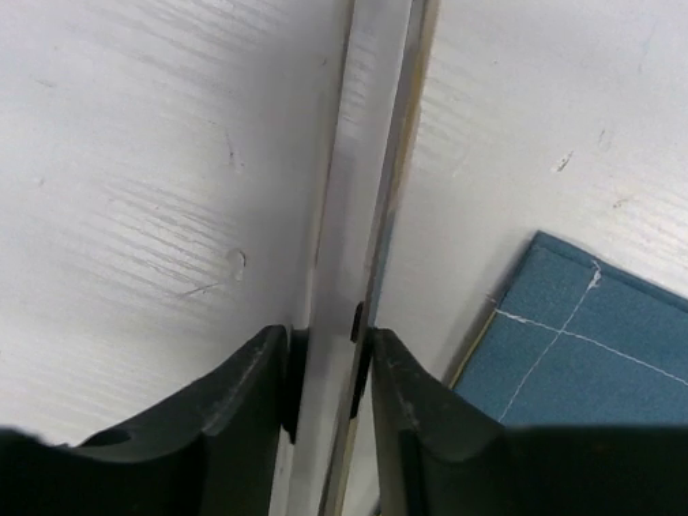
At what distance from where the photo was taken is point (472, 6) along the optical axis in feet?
0.42

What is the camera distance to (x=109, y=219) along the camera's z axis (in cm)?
13.7

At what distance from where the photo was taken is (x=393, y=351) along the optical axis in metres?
0.12

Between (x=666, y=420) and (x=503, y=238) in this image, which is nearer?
(x=503, y=238)

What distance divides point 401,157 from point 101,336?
0.313ft

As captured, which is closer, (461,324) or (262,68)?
(262,68)

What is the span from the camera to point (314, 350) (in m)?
0.15

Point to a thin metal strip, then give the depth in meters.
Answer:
[379,106], 0.135 meters

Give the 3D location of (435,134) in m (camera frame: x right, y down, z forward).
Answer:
(0.023, -0.032, 0.138)

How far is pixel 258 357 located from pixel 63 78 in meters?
0.08

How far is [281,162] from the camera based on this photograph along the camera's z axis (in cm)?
13.7

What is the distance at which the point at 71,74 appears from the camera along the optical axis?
0.414 feet

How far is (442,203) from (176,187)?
0.228ft

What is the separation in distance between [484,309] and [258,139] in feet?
0.26

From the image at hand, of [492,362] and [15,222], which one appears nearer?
[15,222]

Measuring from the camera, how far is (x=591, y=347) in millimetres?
160

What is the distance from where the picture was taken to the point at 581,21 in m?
0.13

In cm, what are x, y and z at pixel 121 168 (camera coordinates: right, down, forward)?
(-5.5, -2.2, 13.4)
